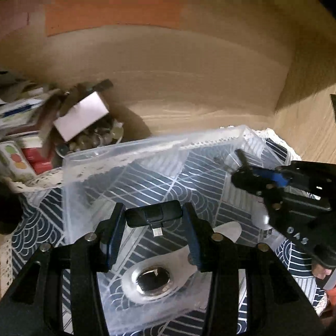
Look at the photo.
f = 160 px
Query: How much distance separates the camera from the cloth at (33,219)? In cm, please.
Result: 14.0 centimeters.
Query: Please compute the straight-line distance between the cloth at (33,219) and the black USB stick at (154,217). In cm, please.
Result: 16.6 centimeters.
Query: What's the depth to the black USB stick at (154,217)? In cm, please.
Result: 11.2 centimeters.
